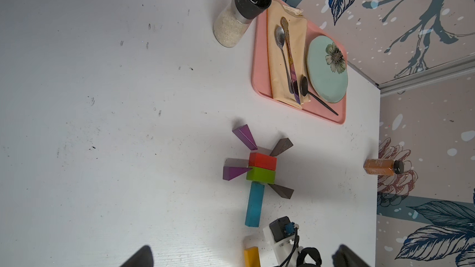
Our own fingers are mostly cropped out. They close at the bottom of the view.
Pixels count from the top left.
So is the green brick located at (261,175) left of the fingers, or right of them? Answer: right
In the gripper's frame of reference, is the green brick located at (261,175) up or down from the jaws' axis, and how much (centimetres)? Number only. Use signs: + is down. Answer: 15.4
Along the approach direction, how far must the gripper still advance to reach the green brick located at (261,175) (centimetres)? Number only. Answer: 28.7
